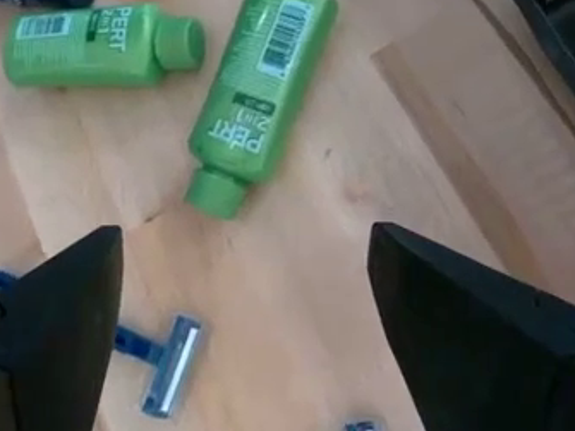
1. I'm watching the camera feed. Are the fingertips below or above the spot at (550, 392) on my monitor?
above
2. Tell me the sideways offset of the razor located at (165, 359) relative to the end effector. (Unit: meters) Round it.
left 0.03 m
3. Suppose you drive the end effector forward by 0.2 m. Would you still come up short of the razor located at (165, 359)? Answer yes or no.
no
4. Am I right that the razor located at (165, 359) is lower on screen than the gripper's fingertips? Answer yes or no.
yes
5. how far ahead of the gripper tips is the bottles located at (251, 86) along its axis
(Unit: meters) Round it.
0.12 m
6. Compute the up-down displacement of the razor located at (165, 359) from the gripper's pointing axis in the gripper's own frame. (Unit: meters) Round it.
down 0.10 m
